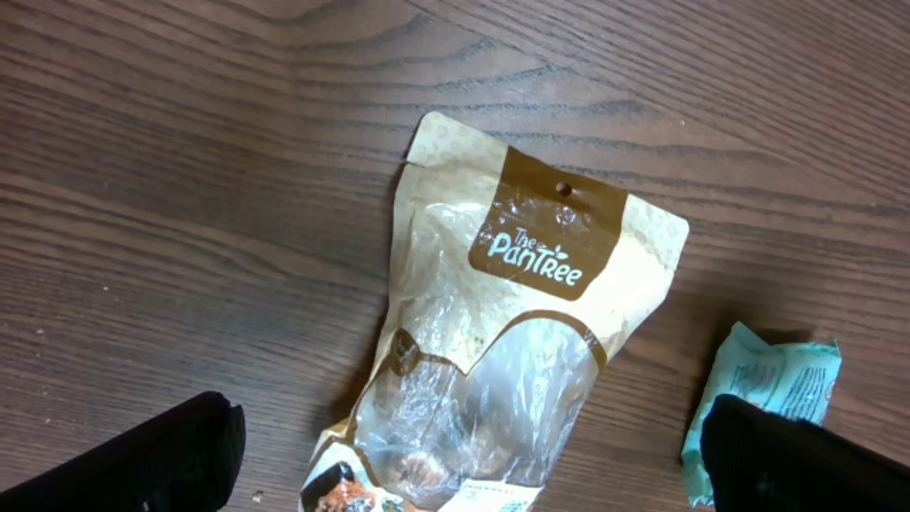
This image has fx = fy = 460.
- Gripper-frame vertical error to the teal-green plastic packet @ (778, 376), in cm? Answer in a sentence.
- In the gripper's own frame, the vertical correction needed to align with the teal-green plastic packet @ (778, 376) is 10.1 centimetres down.
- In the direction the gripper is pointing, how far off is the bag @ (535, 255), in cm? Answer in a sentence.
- Moving straight along its axis, the tool tip reaches the level of the bag @ (535, 255) after 13.2 centimetres.
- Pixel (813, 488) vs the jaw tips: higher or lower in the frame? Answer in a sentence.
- In the frame, pixel (813, 488) appears lower than the jaw tips.
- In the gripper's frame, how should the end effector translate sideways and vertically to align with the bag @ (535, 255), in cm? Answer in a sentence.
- The alignment correction needed for the bag @ (535, 255) in the tool frame is 3.8 centimetres to the right and 2.6 centimetres down.
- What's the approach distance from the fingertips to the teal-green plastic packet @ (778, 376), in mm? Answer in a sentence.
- Moving straight along its axis, the tool tip reaches the level of the teal-green plastic packet @ (778, 376) after 132 millimetres.
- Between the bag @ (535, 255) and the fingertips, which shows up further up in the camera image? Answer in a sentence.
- The bag @ (535, 255) is further up in the camera image.
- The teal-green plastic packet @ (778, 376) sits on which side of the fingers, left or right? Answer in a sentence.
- From the hand's current position, the teal-green plastic packet @ (778, 376) is to the right.
